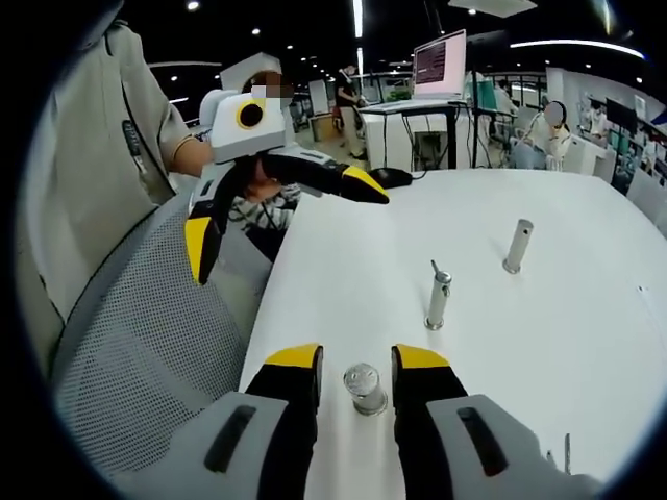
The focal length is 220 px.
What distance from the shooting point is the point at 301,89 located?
430.6 centimetres

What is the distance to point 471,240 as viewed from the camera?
0.883ft

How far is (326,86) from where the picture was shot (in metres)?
4.299

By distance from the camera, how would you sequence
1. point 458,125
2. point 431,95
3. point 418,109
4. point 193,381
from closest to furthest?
point 193,381
point 418,109
point 431,95
point 458,125

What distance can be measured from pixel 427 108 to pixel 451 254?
17.50 inches

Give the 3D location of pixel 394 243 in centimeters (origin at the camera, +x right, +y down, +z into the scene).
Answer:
(6.3, -1.0, 29.3)

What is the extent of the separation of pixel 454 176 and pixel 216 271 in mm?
502

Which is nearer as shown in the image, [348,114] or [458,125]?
[458,125]

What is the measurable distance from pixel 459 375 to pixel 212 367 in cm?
24.7

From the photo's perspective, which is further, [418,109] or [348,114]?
[348,114]

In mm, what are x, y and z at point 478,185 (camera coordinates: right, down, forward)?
(282, -139, 399)

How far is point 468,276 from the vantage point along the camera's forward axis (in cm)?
22.2

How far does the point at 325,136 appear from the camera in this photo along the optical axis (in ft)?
15.102

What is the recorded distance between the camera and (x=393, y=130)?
172.7 centimetres

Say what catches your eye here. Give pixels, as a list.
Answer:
- grey mesh chair (134, 344)

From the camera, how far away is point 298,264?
29.1 cm

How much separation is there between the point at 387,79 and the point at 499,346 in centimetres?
516.7

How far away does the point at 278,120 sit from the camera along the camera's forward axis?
0.547ft
